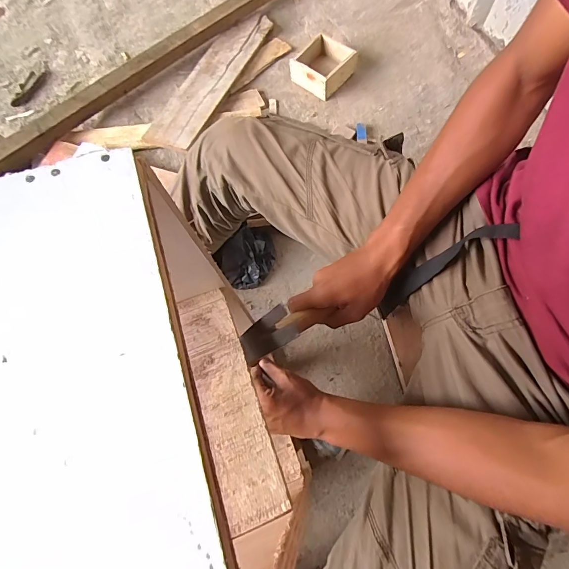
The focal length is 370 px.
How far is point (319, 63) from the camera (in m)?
0.947
